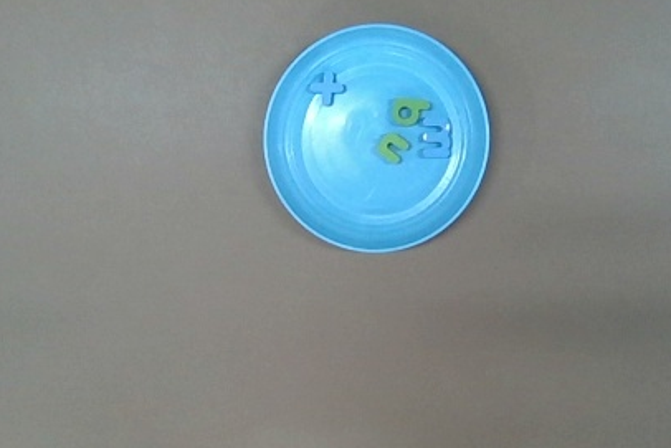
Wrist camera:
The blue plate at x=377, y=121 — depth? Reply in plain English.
Roughly 58.1 centimetres from the viewpoint.
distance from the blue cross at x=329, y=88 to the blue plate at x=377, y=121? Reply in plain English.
Estimated: 5.2 centimetres.
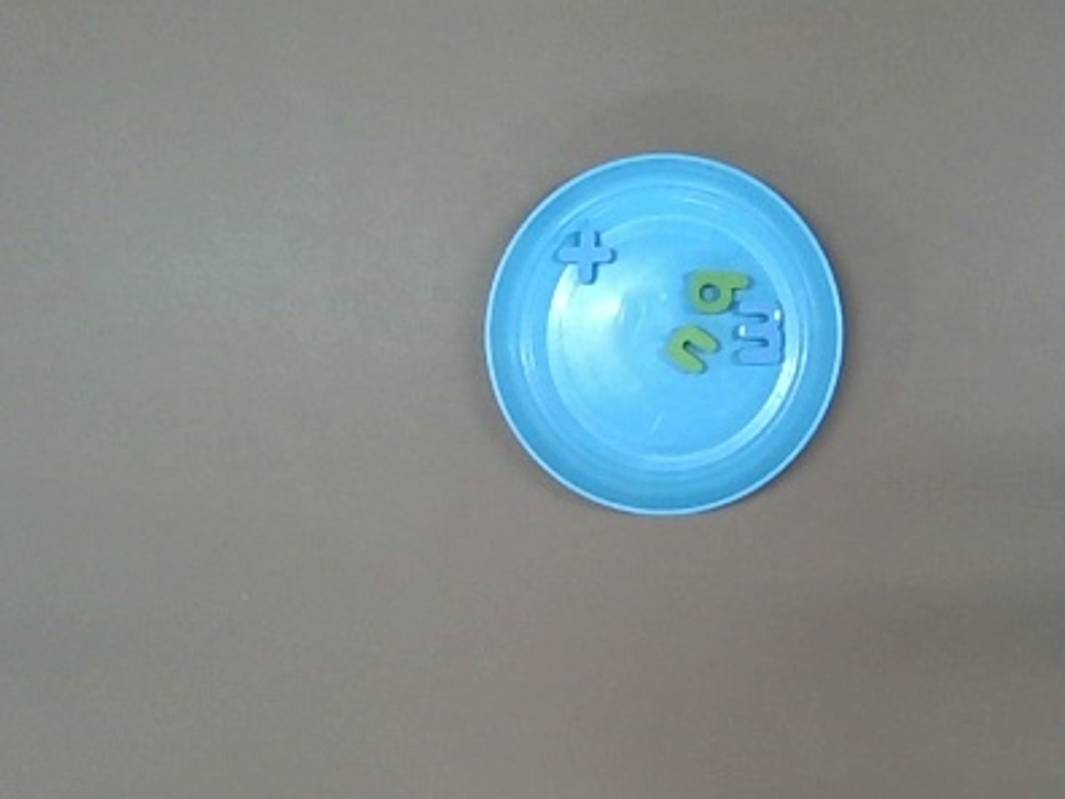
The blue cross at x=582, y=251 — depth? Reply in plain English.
Roughly 59.1 centimetres from the viewpoint.
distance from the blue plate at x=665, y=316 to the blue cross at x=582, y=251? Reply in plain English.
Estimated: 6.0 centimetres.
